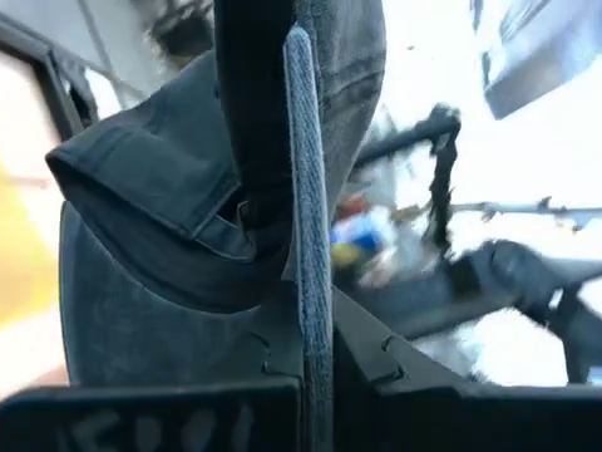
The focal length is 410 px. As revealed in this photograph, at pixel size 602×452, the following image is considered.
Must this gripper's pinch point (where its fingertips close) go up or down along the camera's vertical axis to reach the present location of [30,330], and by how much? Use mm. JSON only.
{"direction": "down", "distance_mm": 74}

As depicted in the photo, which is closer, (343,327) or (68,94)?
(343,327)

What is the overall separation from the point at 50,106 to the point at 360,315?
571 millimetres

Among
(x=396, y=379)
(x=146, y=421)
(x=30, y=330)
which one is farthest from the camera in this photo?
(x=30, y=330)

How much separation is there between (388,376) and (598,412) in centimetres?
2.8

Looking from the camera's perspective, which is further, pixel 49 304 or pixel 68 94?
pixel 68 94

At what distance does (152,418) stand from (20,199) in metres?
0.46

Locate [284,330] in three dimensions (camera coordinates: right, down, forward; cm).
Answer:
(-0.3, 2.0, 7.6)

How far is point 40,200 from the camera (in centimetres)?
42.6

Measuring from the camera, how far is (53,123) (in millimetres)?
507

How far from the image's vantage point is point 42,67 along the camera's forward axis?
20.26 inches

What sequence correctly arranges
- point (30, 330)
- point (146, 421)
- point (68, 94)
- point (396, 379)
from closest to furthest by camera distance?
point (146, 421) < point (396, 379) < point (30, 330) < point (68, 94)

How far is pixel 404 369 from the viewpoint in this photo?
64 mm

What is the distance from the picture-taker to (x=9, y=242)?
0.36m

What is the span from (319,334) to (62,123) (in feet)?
1.83

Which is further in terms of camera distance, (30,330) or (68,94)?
(68,94)

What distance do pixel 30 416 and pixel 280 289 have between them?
0.07 meters

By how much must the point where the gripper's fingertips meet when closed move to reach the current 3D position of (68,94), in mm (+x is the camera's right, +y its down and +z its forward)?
(-321, -199, 423)

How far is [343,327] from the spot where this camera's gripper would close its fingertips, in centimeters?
3.2

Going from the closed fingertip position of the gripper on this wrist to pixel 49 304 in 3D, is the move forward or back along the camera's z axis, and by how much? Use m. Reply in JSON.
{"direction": "forward", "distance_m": 0.267}

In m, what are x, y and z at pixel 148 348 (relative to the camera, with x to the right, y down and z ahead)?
(-0.055, 0.044, 0.143)

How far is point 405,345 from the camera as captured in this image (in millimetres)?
72

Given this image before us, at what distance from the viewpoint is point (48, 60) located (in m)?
0.52

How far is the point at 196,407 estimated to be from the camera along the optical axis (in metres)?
0.04

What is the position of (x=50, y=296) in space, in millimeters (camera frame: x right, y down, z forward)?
(-247, 70, 383)

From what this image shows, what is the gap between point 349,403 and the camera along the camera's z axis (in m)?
0.07

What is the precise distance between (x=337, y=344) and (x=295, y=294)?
23mm
